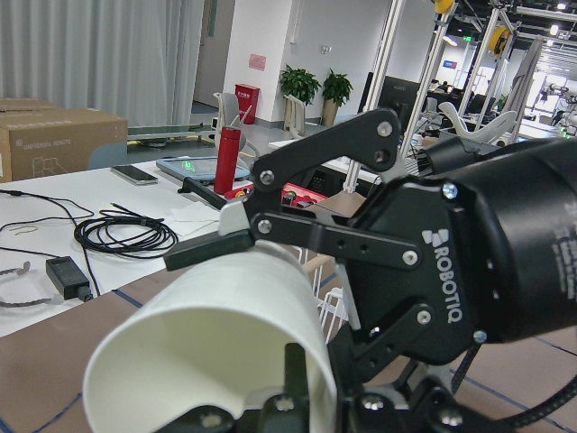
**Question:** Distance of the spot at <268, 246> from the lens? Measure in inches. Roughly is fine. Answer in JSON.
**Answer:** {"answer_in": 8}

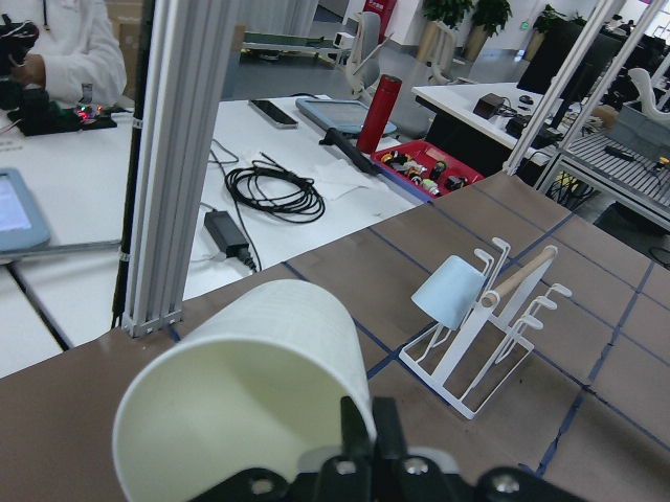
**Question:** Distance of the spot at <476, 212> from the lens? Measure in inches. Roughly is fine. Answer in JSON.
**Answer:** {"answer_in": 47}

